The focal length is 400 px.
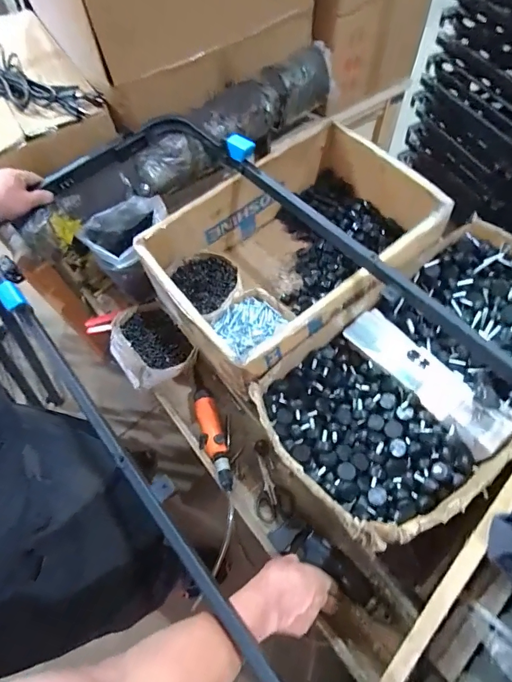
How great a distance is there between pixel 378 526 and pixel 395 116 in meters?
1.24

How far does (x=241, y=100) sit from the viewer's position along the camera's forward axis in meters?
0.93

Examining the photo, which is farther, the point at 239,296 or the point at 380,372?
the point at 239,296

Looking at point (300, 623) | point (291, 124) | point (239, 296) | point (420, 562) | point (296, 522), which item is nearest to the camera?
point (300, 623)

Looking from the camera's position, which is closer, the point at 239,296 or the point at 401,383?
the point at 401,383

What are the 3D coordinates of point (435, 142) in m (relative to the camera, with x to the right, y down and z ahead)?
(0.715, -0.791, 1.573)

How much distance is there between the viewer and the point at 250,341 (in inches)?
29.50

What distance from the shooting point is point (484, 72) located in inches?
51.06

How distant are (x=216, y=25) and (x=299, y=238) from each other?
1.867 ft

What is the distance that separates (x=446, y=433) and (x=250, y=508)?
36.1 centimetres

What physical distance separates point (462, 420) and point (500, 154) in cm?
110.7

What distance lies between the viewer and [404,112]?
158.1 centimetres

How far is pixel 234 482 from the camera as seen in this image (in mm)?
738

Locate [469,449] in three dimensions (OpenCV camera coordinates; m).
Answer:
(0.335, 0.170, 0.621)

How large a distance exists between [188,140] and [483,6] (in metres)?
1.12

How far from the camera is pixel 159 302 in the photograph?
2.867 feet

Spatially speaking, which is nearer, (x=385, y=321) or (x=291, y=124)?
(x=385, y=321)

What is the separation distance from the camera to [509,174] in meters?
1.28

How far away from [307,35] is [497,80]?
718 mm

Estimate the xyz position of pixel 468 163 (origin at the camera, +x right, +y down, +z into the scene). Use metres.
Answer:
(0.778, -0.650, 1.447)

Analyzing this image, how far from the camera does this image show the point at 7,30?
3.199 feet

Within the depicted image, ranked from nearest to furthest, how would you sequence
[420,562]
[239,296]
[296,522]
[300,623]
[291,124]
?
[300,623]
[420,562]
[296,522]
[239,296]
[291,124]

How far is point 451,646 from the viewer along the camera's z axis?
1.545ft
